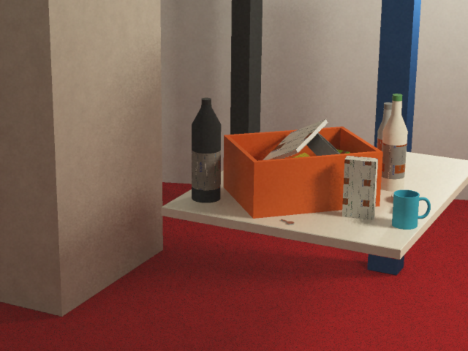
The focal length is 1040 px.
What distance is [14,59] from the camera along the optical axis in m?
3.880

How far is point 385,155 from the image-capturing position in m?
3.229

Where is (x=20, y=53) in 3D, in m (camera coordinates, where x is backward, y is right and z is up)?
(-3.861, -0.795, 0.455)

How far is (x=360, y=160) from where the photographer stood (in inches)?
116.58

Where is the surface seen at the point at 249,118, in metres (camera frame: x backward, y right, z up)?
(-5.018, 0.076, 0.274)

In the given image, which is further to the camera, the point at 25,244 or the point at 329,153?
the point at 25,244

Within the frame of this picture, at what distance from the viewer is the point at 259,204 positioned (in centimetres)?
299.4

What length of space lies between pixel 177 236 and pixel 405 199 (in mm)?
2221

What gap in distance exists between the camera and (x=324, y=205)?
10.035 ft

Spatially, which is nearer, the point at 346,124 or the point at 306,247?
the point at 306,247

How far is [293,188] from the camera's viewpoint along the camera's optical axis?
3.011 metres

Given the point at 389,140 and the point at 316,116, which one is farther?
the point at 316,116

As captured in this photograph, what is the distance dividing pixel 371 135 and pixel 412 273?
44.90 inches

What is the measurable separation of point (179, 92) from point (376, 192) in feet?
8.717

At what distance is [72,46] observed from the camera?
391.5 cm

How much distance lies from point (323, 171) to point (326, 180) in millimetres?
32

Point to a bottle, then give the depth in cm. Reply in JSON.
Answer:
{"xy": [394, 148], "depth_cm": 320.9}

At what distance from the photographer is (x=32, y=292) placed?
4156mm
